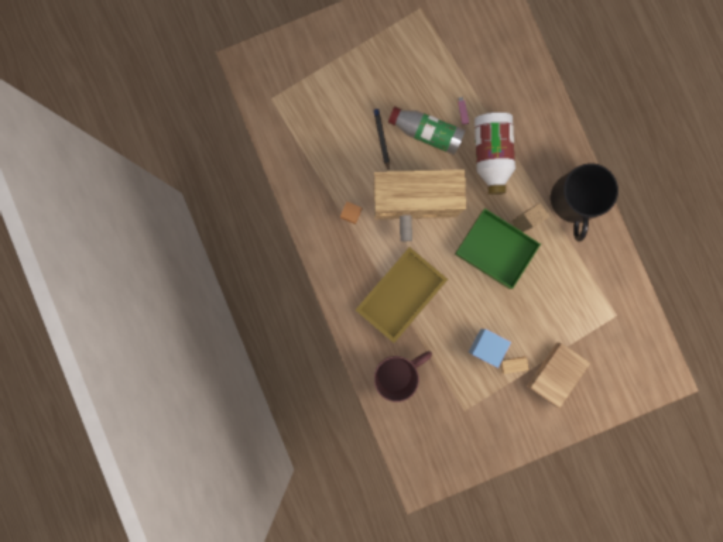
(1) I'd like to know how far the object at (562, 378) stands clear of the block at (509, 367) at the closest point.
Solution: approx. 1.6 cm
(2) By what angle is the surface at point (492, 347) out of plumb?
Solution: approx. 90°
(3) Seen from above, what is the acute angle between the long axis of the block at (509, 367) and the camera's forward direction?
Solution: approx. 82°
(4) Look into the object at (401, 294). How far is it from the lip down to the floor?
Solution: approx. 1.2 cm
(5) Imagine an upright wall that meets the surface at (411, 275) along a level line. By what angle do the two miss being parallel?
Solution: approx. 90°
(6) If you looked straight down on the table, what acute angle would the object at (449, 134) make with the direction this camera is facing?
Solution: approx. 66°
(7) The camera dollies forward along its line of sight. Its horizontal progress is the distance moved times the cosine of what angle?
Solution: approx. 87°
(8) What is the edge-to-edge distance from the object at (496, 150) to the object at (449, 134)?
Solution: approx. 1.6 cm
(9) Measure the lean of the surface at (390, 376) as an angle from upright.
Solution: approx. 90°
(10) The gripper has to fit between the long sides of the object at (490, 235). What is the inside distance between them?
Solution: approx. 8.6 cm
